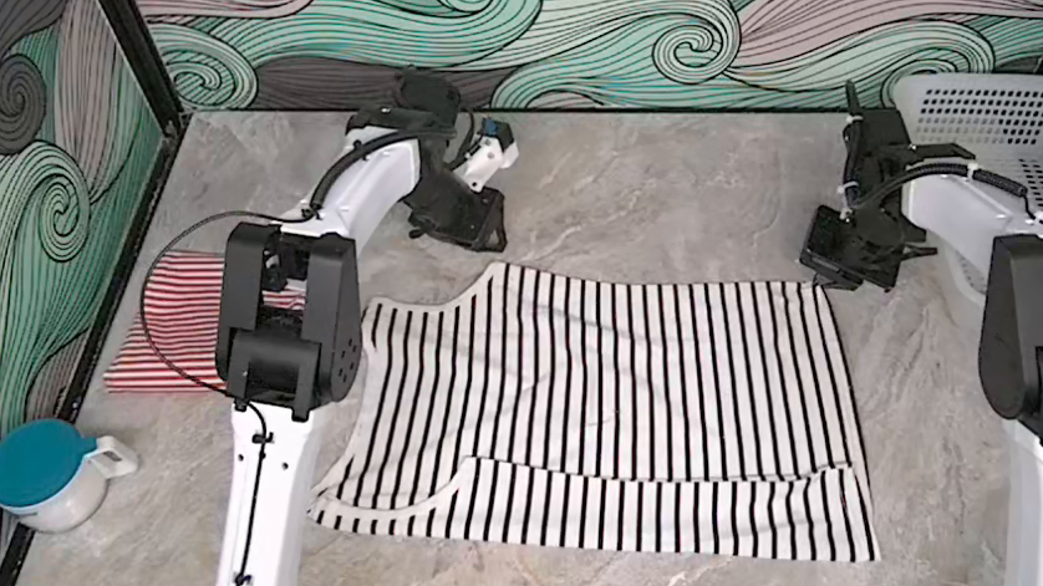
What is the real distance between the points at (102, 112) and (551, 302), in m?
0.603
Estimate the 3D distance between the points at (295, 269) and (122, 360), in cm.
40.1
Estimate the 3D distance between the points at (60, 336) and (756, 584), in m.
0.791
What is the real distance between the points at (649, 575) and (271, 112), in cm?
77.9
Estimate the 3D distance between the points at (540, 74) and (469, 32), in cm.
11.2
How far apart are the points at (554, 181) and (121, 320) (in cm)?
53.5
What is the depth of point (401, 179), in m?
0.797
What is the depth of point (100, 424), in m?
0.950
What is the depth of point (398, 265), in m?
1.071
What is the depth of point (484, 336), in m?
1.010
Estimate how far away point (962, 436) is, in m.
0.938
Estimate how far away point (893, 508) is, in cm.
89.0
